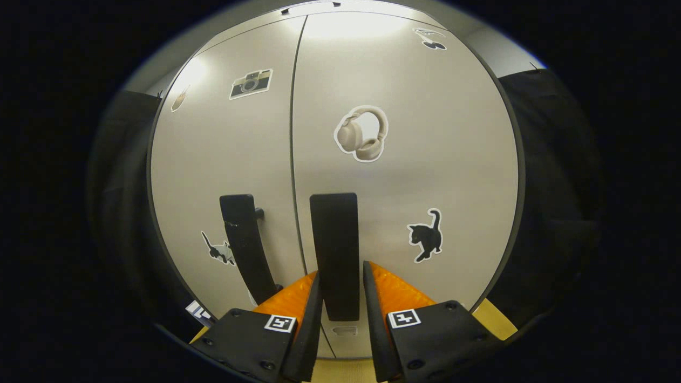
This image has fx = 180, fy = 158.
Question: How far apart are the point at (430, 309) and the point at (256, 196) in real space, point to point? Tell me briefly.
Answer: Best guess: 16.6 centimetres.

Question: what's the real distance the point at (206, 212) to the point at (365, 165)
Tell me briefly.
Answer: I get 18.2 centimetres.

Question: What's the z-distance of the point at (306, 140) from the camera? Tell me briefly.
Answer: I'd estimate 14.1 centimetres.

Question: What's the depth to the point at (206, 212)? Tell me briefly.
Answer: Close to 15.3 centimetres.

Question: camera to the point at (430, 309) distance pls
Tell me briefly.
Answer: About 5.9 centimetres.

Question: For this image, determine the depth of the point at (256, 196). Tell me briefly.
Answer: Somewhere near 14.8 centimetres.

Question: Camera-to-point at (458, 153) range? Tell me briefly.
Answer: Approximately 14.0 centimetres.

